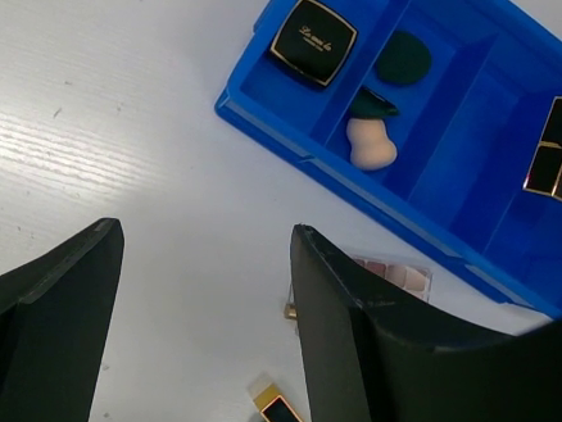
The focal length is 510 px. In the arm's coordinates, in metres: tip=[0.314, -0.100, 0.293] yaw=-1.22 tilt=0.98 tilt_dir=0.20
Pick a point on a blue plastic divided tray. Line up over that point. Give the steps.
Blue plastic divided tray: at (538, 252)
Spot straight below the gripper: (143, 221)
Gap right in the picture ≈ 0.366 m
Gap up in the picture ≈ -0.027 m
Picture right, in the arm's axes = (cos(yaw), sin(yaw)) = (cos(-1.22), sin(-1.22)) = (0.344, -0.939)
Picture up, in the arm's axes = (-sin(yaw), cos(yaw)) = (0.939, 0.344)
Move = gap right · picture right + gap up · picture up = 0.366 · (0.344, -0.939) + (-0.027) · (0.939, 0.344) = (0.101, -0.353) m
Target = tip + move = (0.314, -0.100) + (0.101, -0.353) = (0.415, -0.453) m
Length of the move = √(0.101² + (-0.353)²) = 0.367 m
Already lined up (within 0.02 m)? 0.367 ≥ 0.02, so no
